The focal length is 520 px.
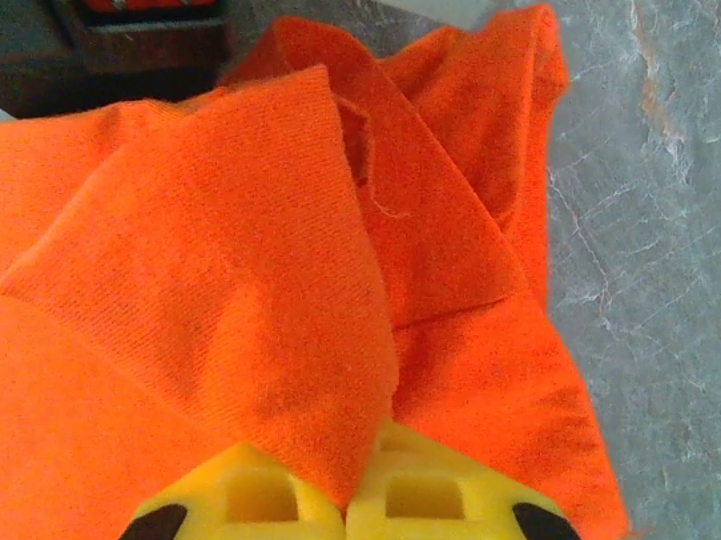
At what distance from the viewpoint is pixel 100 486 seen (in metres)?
0.12

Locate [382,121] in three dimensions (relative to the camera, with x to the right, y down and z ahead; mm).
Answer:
(7, -47, 163)

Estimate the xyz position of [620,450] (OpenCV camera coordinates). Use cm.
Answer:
(10.6, 7.3, 21.6)

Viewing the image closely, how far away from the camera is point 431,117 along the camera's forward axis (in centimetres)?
16.8

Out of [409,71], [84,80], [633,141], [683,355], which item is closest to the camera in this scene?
[84,80]

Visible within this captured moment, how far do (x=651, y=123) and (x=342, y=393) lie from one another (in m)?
0.17

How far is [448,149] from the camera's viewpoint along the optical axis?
170mm

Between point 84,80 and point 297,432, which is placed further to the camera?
point 84,80

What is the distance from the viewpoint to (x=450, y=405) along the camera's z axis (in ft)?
0.56

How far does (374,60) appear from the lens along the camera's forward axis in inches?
6.31

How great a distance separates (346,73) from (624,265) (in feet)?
0.41

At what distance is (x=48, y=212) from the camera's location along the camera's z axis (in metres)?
0.11

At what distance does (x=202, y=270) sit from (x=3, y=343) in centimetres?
8.2

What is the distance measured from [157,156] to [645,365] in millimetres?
205

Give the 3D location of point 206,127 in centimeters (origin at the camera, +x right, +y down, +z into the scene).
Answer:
(-2.1, -2.0, 7.1)

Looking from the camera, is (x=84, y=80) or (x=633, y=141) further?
(x=633, y=141)

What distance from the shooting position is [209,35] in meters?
0.09

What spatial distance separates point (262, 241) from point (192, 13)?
4.2cm

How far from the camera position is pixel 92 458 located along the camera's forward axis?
12.2cm

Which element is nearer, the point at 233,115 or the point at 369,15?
the point at 233,115

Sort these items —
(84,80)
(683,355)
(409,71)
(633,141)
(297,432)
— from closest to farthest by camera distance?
(297,432) < (84,80) < (409,71) < (633,141) < (683,355)

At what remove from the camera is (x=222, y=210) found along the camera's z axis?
0.07 meters

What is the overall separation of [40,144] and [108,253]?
62mm
